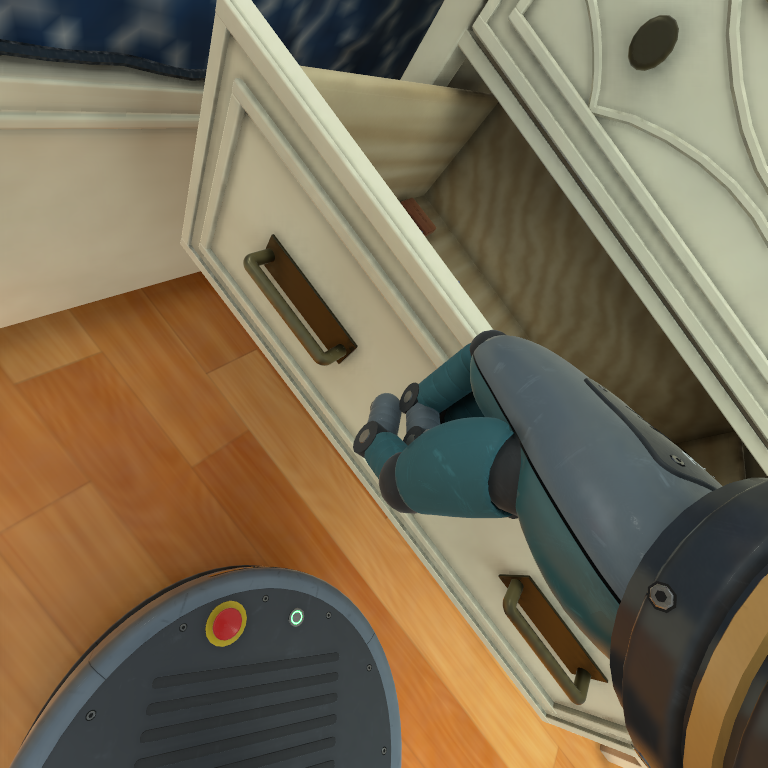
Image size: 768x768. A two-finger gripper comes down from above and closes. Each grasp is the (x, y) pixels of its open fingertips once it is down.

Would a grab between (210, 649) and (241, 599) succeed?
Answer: Yes

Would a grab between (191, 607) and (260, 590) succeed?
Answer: No

